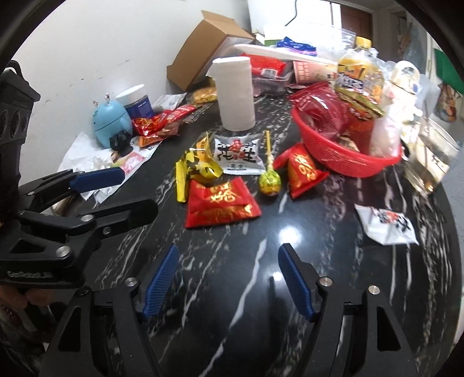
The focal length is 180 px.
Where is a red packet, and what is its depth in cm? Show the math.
Location: (220, 203)
Edges: (187, 204), (254, 198)
Size in the image = sqrt((254 - 187)^2 + (204 - 198)^2) = 67 px
True size: about 7.1 cm
Distance = focal length * true size / size in the image = 180 * 7.1 / 67 = 19.1 cm
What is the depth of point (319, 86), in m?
0.21
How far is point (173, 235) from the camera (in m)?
0.18
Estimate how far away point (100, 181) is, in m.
0.14
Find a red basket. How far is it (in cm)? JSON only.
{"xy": [342, 162], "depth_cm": 17.6}
